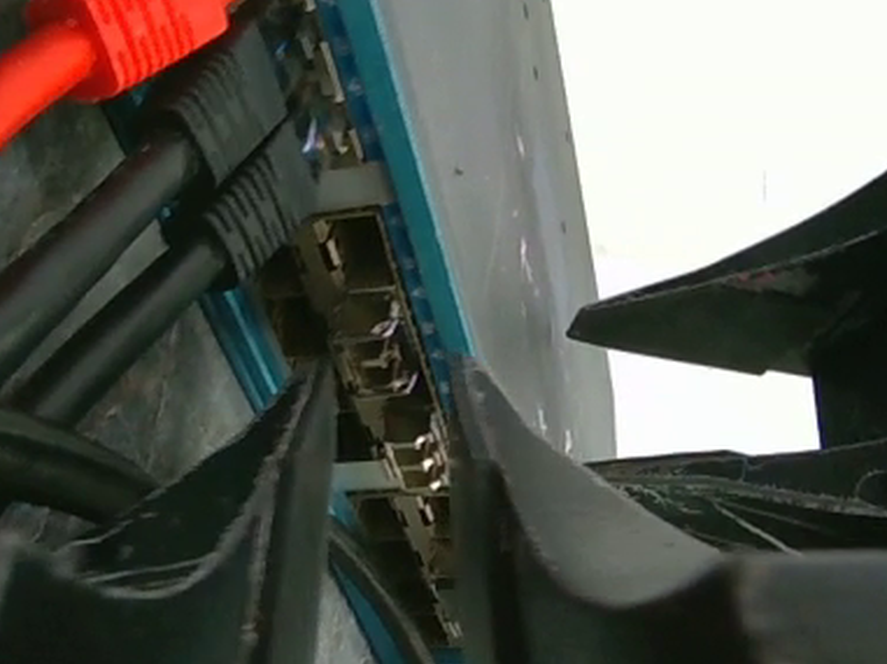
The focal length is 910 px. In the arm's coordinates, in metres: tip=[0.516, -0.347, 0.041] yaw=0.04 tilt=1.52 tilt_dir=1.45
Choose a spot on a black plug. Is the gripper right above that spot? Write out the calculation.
Black plug: pixel (240, 150)
Spot straight below the gripper: (220, 402)
Gap right in the image ≈ -0.056 m (as if seen from straight overhead; perspective puts the point's pixel right of the landing spot)
Gap up in the image ≈ 0.007 m
Image right, in the arm's axes = (cos(yaw), sin(yaw)) = (cos(0.04), sin(0.04)) = (0.999, 0.040)
Image up, in the arm's axes = (-sin(yaw), cos(yaw)) = (-0.040, 0.999)
Move = gap right × image right + gap up × image up = -0.056 × (0.999, 0.040) + 0.007 × (-0.040, 0.999) = (-0.056, 0.005) m
New position = tip + move = (0.516, -0.347) + (-0.056, 0.005) = (0.460, -0.342) m
Distance to move = √((-0.056)² + 0.005²) = 0.056 m
Lined up (within 0.02 m)? 0.056 ≥ 0.02, so no
